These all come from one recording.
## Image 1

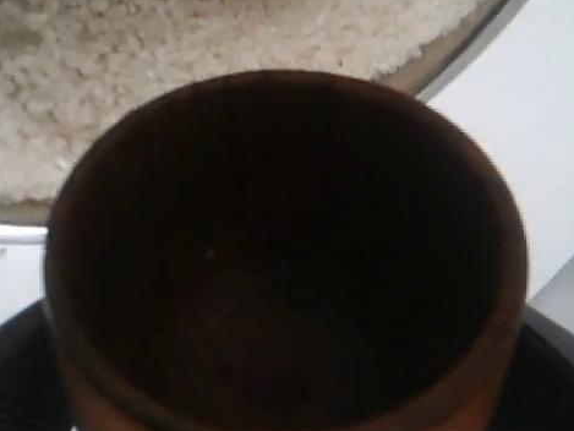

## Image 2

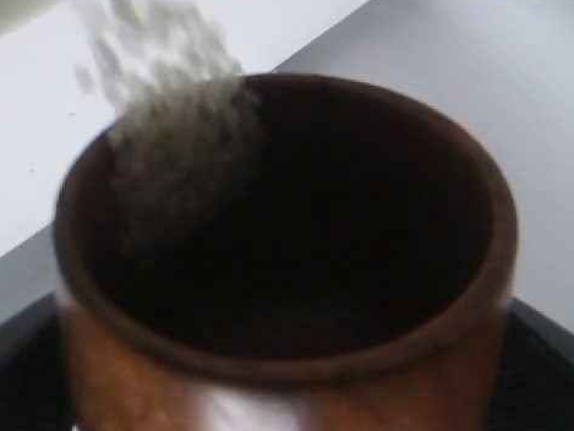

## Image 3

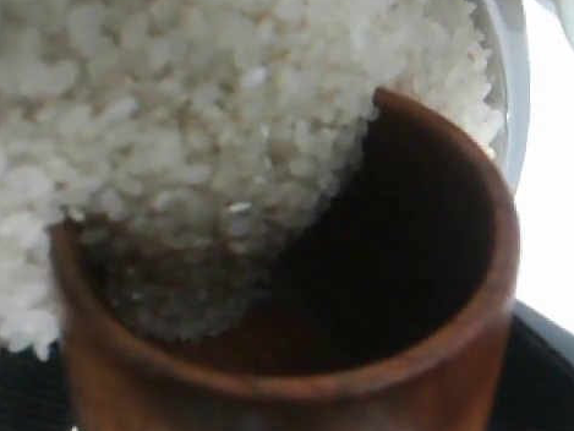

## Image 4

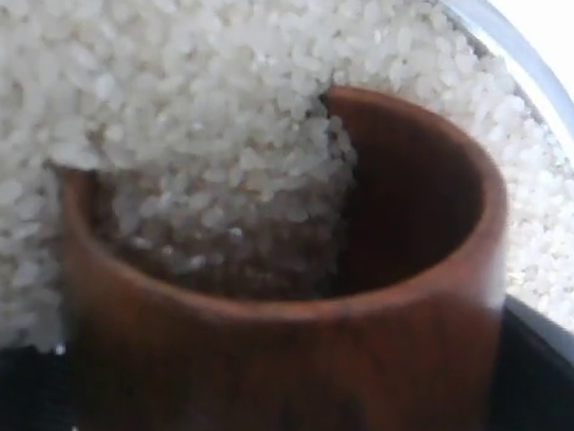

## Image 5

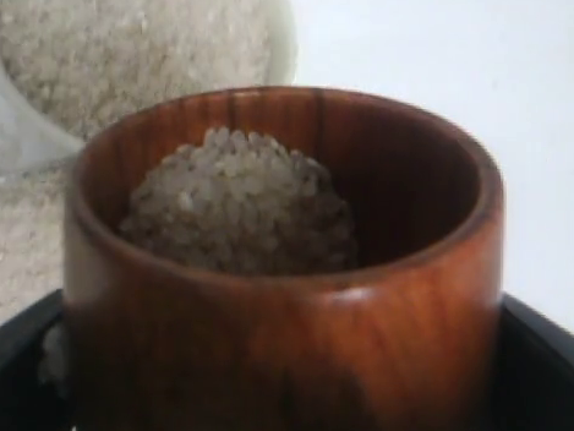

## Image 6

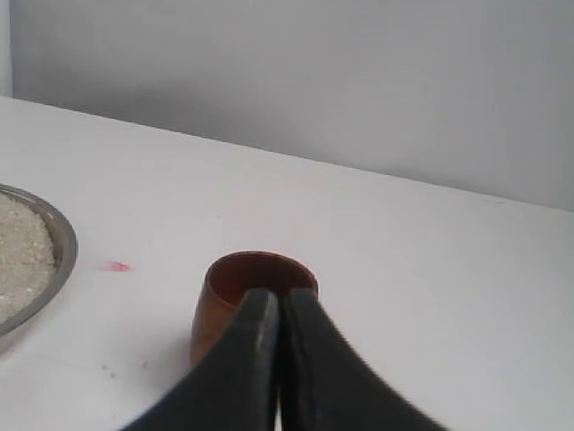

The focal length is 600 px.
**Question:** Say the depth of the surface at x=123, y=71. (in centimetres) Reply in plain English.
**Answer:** Along the camera's viewing axis, the surface at x=123, y=71 is 76.8 cm out.

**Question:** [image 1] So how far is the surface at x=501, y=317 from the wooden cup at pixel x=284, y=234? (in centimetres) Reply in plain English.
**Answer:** The segment joining the surface at x=501, y=317 and the wooden cup at pixel x=284, y=234 has a length of 5.7 cm.

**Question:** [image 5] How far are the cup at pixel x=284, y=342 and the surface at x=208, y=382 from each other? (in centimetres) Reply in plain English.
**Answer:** In the real scene, the cup at pixel x=284, y=342 and the surface at x=208, y=382 are separated by 1.1 cm, point to point.

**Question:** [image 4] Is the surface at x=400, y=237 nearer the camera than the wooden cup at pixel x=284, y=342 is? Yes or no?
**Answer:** No

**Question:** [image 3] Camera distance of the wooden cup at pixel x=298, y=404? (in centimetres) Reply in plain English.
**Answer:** The wooden cup at pixel x=298, y=404 has a depth from the camera of 6.9 cm.

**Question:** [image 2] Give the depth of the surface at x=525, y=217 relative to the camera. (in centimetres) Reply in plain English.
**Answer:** From where the picture was taken, the surface at x=525, y=217 is about 44.2 cm away.

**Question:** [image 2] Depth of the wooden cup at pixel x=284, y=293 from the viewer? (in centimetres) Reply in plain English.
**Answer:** By my estimate, the wooden cup at pixel x=284, y=293 is 13.3 cm from the camera.

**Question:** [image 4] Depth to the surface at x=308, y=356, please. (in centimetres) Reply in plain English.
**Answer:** The surface at x=308, y=356 has a depth from the camera of 7.0 cm.

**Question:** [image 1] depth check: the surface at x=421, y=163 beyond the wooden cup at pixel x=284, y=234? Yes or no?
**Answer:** No

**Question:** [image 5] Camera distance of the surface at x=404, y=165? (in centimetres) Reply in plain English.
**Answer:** Along the camera's viewing axis, the surface at x=404, y=165 is 11.9 cm out.

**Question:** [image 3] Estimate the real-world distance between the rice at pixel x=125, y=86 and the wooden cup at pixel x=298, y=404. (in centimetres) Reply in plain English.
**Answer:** The distance from the rice at pixel x=125, y=86 to the wooden cup at pixel x=298, y=404 is 4.5 cm.

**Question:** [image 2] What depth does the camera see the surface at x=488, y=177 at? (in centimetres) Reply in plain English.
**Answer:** In camera coordinates, the surface at x=488, y=177 has a depth of 9.7 cm.

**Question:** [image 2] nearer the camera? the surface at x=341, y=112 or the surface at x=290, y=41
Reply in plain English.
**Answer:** Between the surface at x=341, y=112 and the surface at x=290, y=41, the one more in the foreground is the surface at x=341, y=112.

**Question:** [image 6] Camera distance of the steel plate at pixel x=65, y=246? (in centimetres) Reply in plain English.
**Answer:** The depth of the steel plate at pixel x=65, y=246 is 43.2 cm.

